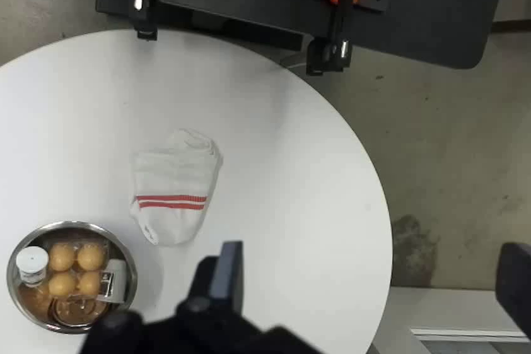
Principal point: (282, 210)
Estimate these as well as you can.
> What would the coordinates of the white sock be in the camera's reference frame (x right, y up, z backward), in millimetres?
(-185, 65, -776)
